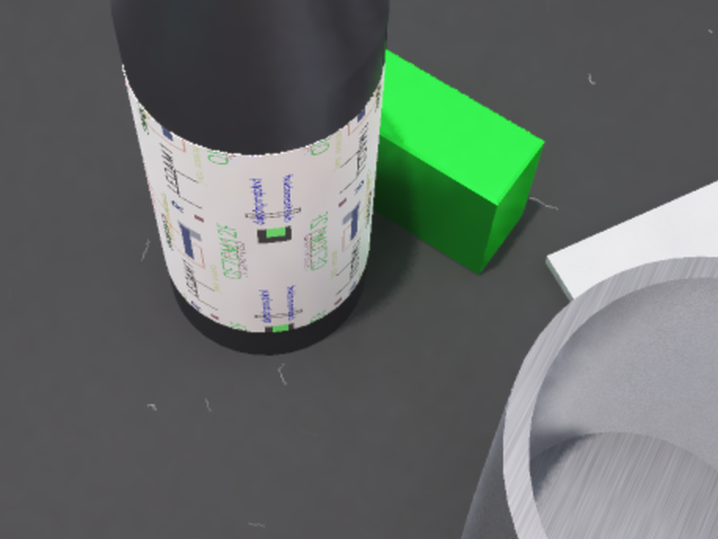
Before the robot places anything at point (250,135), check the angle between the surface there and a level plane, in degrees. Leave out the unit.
90
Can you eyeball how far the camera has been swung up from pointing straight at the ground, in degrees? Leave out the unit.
27
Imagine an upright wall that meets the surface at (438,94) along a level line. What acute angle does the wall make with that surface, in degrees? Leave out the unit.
90
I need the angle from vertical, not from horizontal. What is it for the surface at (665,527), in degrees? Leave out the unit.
90
